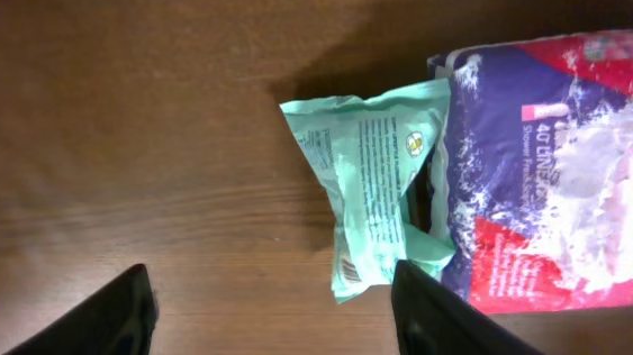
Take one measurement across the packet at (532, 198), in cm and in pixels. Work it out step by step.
True size ≈ 12.7 cm
Endpoints: (530, 41), (534, 310)
Size in pixels = sqrt((534 - 530)^2 + (310 - 41)^2) = 269 px
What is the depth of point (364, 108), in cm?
18.0
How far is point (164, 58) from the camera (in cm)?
21.6
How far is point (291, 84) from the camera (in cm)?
21.2
